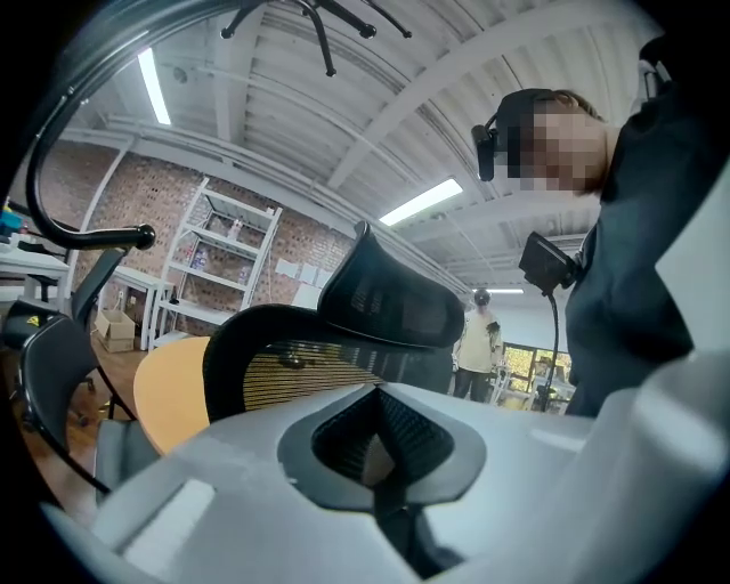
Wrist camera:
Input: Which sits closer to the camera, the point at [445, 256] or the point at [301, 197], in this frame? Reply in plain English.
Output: The point at [301, 197] is closest.
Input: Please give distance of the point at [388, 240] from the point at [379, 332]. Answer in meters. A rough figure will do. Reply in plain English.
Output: Approximately 3.1 metres.
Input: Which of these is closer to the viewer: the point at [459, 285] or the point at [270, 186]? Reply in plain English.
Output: I'd say the point at [270, 186].
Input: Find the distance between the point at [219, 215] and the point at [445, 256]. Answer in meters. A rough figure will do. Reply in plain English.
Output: approx 4.2 metres
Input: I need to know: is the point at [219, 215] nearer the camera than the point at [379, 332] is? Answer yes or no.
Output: no
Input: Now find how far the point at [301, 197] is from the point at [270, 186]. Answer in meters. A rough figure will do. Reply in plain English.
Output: The distance is about 0.5 metres.
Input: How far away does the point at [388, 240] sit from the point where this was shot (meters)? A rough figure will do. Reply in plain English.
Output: The depth is 3.1 metres.
